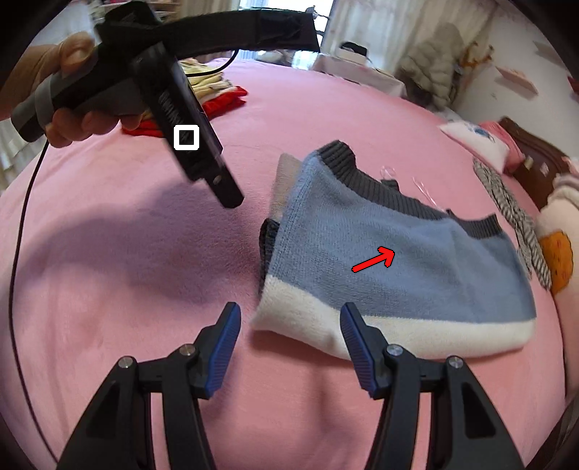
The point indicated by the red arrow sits 19.3 centimetres from the camera.
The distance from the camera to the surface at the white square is 8.3 centimetres.
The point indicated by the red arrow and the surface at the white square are 18.7 centimetres apart.
